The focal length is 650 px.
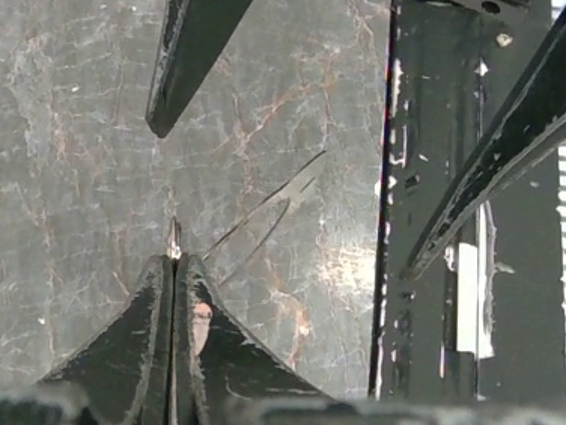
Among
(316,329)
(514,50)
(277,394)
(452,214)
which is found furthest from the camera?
(514,50)

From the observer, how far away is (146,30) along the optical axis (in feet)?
1.563

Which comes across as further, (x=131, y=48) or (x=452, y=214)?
(x=131, y=48)

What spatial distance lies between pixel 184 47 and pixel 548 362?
33.6cm

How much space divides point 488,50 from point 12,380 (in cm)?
40.1

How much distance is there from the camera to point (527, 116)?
6.48 inches

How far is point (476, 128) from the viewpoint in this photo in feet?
1.560

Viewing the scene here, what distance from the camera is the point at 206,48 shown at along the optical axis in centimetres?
20.8

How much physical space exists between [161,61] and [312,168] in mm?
270

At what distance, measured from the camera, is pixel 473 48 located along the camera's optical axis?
49.3 centimetres

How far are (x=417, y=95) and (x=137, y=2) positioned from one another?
219 mm

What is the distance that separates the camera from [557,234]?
17.99 inches

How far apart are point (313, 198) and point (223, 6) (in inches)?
10.07

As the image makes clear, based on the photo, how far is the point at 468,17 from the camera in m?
0.500

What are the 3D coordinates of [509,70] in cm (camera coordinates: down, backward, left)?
(-10.2, -48.8, -15.8)

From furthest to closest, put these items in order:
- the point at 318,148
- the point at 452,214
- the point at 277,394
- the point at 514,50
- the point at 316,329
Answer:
the point at 514,50 → the point at 318,148 → the point at 316,329 → the point at 452,214 → the point at 277,394

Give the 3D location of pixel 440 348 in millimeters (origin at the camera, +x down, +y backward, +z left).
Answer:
(85, -430, -96)

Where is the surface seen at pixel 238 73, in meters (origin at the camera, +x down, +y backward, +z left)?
(-0.102, -0.473, 0.034)

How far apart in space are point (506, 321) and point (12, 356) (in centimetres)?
31.4

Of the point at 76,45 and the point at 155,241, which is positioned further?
the point at 76,45

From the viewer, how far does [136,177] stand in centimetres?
44.3

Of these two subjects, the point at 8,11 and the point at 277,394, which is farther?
the point at 8,11

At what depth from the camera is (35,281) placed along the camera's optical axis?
41.6cm
